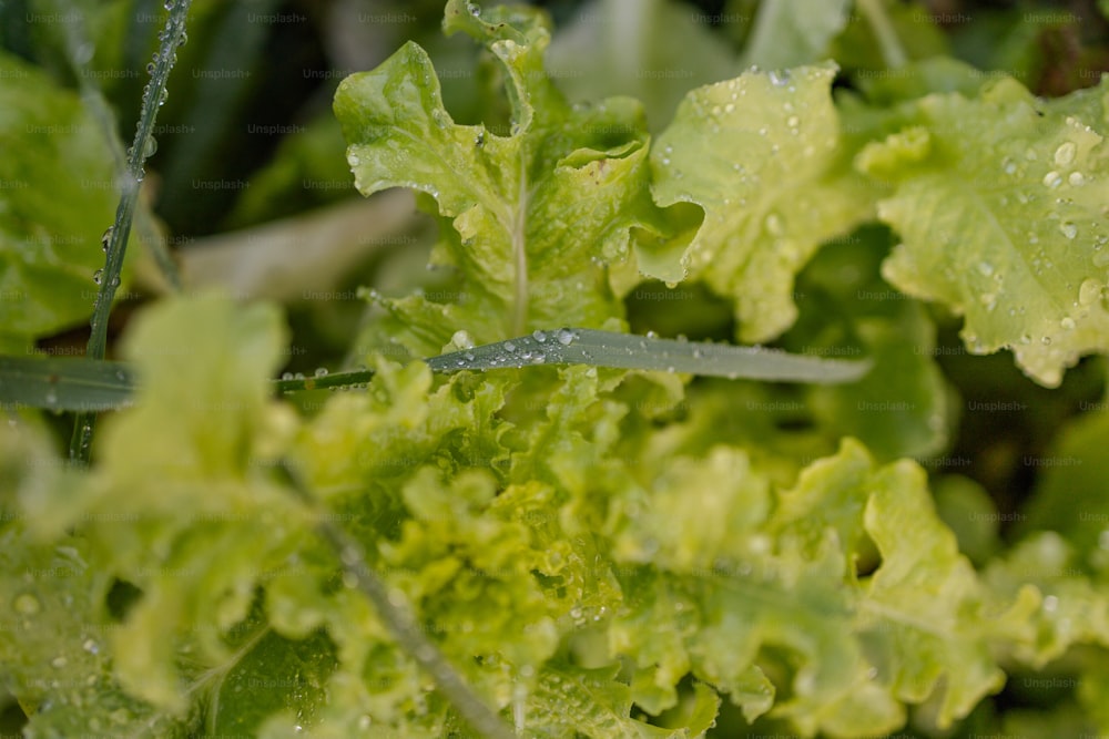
The Euclidean distance from the leafy green vegetable at pixel 759,188 to the curly lettuce leaf at pixel 181,479 measures 16.9 centimetres.
The real-world distance between the leaf stem at pixel 519,256 and pixel 812,336 is approximately 11.7 centimetres.
Seen from the camera, the leafy green vegetable at pixel 759,188 lies at a depth of 32.2 centimetres.
The leaf stem at pixel 519,256 lies at roughly 31.0 centimetres from the camera.
The depth of the curly lettuce leaf at pixel 181,479 is 20.9 centimetres.
Between the green grass blade at pixel 652,358 and pixel 253,362, the distance is 10.5 centimetres.
